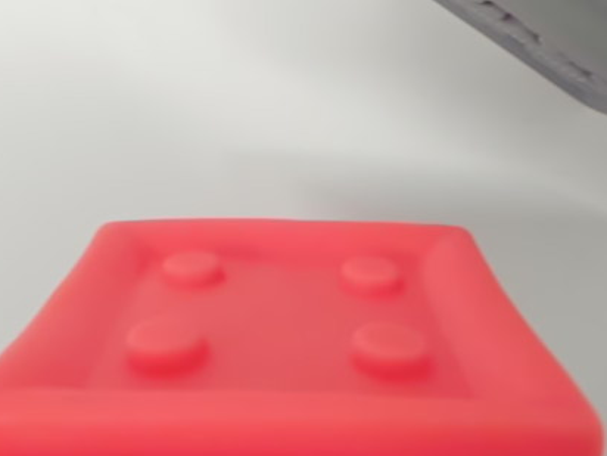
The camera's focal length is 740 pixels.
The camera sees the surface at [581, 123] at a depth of 168 mm.
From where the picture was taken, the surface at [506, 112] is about 167 mm away.
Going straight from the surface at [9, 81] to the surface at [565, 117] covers 123 mm.
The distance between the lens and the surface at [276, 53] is 163 mm.
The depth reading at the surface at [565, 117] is 167 mm.
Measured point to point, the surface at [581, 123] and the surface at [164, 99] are 93 mm apart.
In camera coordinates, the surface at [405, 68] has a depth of 164 mm.
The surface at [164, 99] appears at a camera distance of 166 mm.
